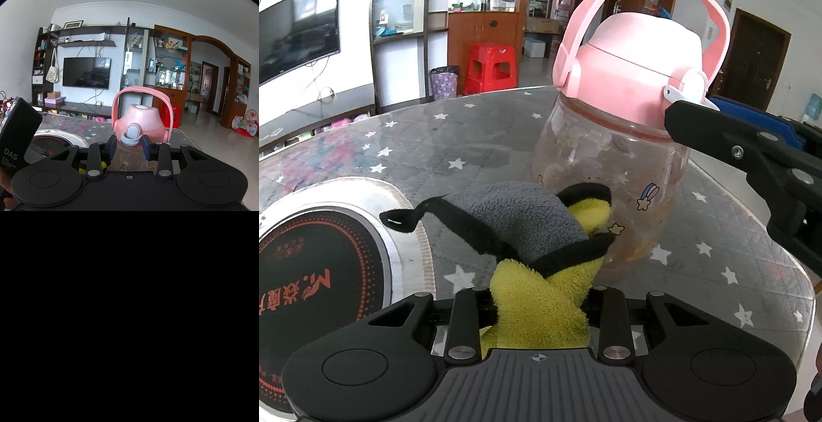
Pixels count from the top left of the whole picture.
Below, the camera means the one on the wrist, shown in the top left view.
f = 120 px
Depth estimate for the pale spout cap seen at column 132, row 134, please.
0.17 m
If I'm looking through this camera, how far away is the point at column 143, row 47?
1.85 m
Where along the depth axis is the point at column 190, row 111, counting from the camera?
3.96 m
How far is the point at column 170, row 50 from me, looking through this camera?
2.37 m
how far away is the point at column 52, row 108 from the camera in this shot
1.95 m
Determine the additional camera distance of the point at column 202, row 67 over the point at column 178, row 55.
1.46 m
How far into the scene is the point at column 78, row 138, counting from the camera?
0.44 m
